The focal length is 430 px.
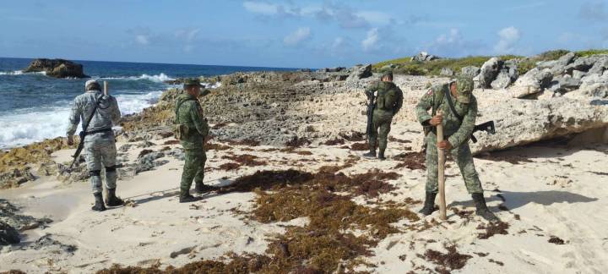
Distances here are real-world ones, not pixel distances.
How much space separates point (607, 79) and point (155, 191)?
807 inches

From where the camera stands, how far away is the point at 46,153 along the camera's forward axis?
1210 cm

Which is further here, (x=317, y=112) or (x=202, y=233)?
(x=317, y=112)

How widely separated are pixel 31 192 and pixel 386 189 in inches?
275

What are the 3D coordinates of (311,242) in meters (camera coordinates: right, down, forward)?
(0.09, 1.34, 5.54)

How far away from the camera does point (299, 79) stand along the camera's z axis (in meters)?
40.0

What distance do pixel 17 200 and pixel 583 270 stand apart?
29.7 feet

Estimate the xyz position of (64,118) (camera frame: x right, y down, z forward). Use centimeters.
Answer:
(-1124, -85, 2038)

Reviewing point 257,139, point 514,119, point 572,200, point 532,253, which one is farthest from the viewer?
point 257,139

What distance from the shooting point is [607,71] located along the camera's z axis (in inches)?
891

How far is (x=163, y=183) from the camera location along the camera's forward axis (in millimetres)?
8992

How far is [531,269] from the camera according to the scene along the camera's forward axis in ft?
16.1

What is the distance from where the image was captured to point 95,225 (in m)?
6.50

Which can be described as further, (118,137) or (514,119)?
(118,137)

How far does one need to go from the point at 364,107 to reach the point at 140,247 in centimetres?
1429

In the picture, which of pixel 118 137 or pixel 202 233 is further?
pixel 118 137

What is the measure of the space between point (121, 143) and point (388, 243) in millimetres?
10489

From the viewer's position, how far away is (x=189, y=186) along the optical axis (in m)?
7.61

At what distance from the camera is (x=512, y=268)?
4938 millimetres

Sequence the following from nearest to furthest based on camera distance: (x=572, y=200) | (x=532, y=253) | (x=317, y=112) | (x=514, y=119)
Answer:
1. (x=532, y=253)
2. (x=572, y=200)
3. (x=514, y=119)
4. (x=317, y=112)

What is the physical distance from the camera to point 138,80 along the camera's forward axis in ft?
227

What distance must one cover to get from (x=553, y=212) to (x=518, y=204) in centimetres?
53

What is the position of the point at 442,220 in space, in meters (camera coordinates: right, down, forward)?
(2.00, 1.21, 6.29)
